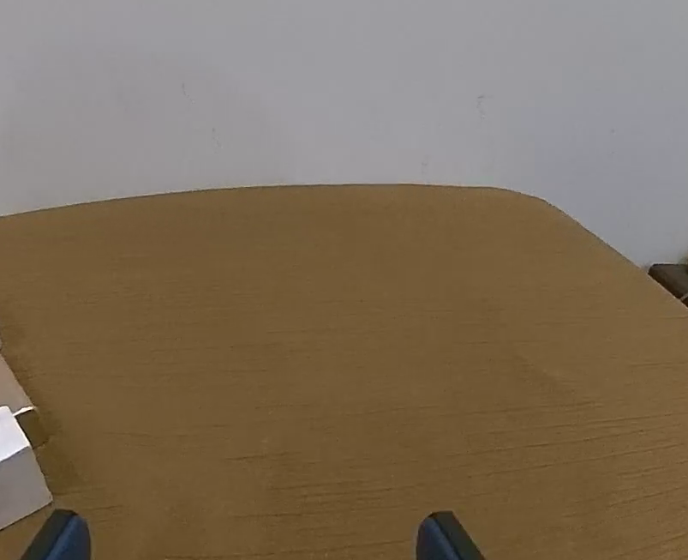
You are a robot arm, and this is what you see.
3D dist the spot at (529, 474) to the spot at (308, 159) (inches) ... 15.0
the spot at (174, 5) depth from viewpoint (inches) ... 15.8
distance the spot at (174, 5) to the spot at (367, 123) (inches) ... 8.4
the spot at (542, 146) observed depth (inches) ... 22.2
